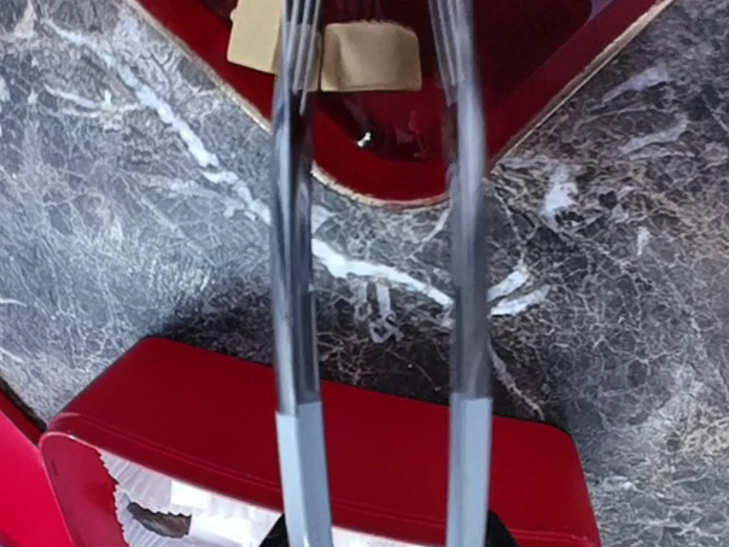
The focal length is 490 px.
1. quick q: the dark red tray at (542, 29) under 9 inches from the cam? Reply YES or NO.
YES
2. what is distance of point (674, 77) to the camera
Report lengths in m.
0.113 meters from the camera.
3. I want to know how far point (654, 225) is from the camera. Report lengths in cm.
Maybe 12.9 centimeters.
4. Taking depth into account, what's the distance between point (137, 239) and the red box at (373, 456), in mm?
That's roughly 109 millimeters.
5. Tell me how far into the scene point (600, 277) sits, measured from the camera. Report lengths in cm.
Its depth is about 13.8 centimeters.
